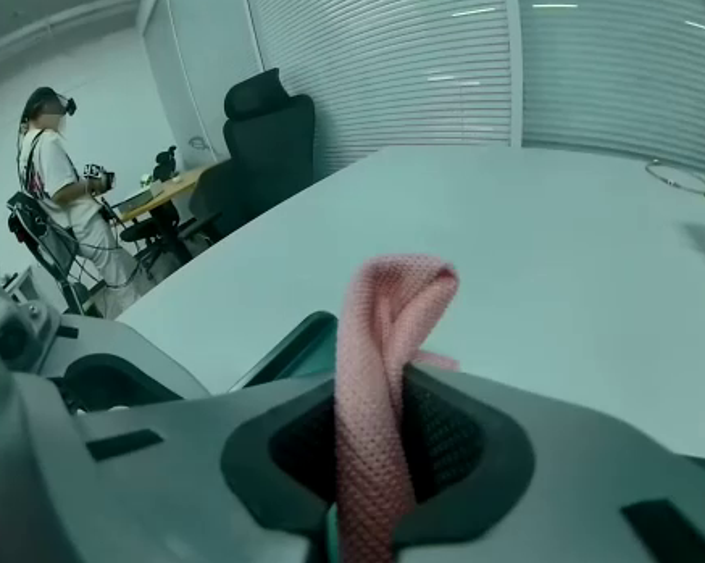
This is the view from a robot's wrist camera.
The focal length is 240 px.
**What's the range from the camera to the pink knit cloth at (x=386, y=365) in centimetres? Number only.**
9.5

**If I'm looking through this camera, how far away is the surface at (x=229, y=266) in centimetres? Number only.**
37.6

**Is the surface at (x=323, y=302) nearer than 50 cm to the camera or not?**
yes

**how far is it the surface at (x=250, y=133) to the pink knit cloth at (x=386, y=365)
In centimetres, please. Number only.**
117.0

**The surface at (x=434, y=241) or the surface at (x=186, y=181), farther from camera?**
surface at (x=186, y=181)

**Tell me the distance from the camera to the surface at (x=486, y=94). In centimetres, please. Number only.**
46.7

